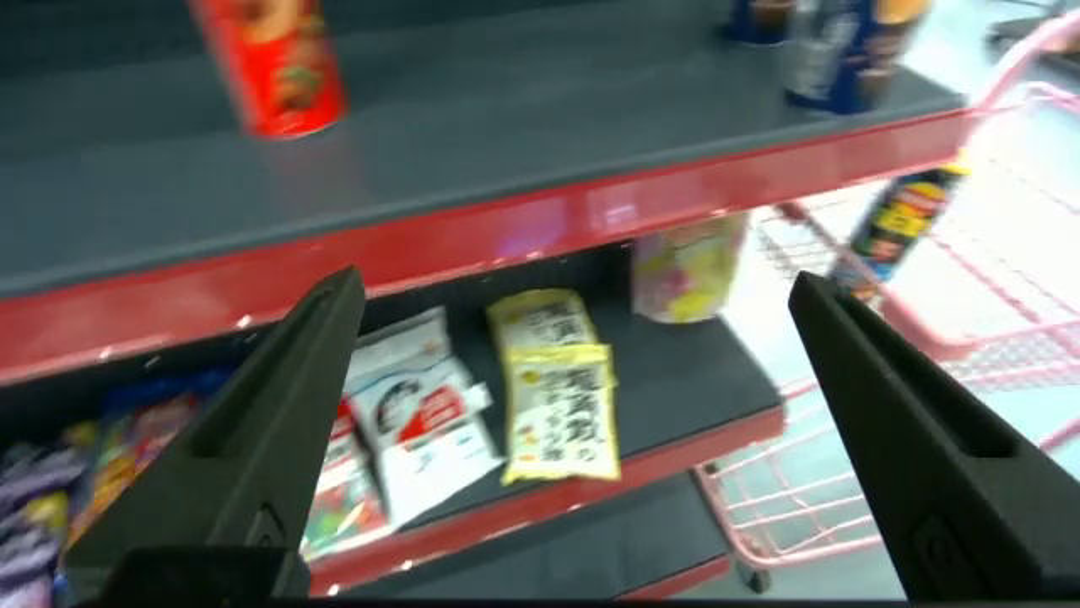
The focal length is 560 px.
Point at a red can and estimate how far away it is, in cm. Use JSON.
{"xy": [264, 32], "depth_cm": 33.2}
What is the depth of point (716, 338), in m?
0.791
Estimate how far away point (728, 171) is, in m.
0.362
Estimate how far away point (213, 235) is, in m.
0.304
